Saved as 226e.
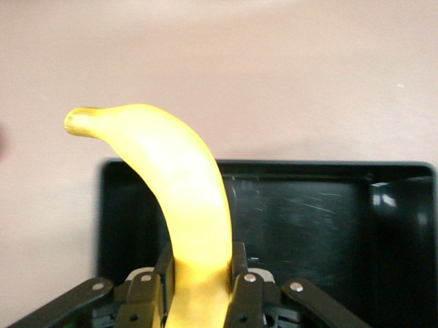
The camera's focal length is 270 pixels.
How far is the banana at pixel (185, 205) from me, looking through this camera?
0.130 m

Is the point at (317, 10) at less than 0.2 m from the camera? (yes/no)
No

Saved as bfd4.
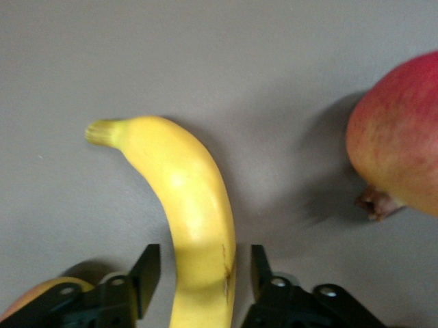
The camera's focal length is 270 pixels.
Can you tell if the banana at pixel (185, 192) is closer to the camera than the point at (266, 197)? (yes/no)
Yes

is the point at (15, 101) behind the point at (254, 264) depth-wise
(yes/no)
Yes

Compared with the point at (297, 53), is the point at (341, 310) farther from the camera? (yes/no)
No

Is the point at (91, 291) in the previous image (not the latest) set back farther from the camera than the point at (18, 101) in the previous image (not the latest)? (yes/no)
No

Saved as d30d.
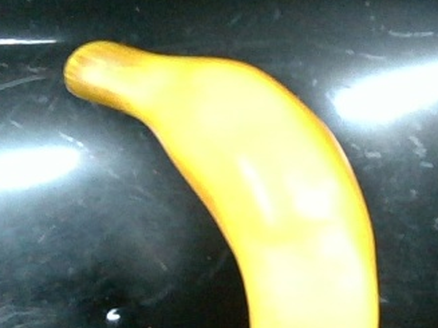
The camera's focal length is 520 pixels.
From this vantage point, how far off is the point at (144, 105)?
0.143 m

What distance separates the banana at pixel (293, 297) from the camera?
0.119 m

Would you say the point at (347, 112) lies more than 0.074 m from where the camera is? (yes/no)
Yes

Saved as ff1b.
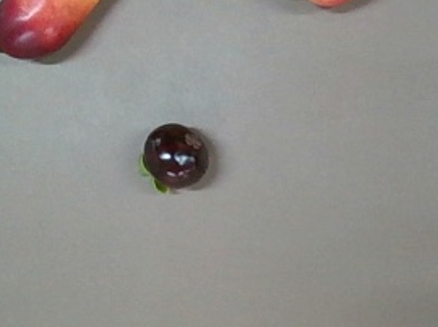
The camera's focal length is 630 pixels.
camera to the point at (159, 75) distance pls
0.630 m

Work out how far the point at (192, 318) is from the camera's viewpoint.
0.634 m

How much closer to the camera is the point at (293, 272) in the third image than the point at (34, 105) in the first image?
0.258 m

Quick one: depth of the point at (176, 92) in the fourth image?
0.628 m

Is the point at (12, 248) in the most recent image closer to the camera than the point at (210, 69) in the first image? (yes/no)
No

